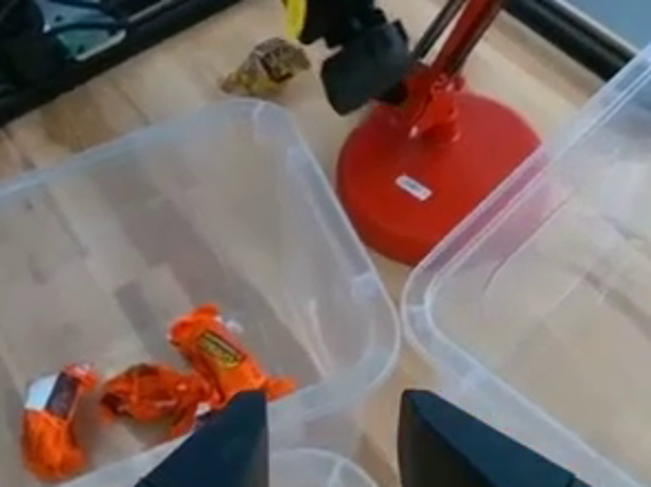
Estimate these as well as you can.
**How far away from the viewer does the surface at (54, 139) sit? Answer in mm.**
Its depth is about 604 mm.

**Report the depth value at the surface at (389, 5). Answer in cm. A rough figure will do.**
Somewhere near 66 cm.

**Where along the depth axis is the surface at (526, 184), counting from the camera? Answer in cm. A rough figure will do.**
Depth: 34 cm.

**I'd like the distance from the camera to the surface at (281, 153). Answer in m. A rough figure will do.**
Looks like 0.37 m.

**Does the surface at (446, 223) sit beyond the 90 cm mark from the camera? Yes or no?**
no

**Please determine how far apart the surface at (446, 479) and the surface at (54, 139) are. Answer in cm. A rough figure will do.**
~59 cm

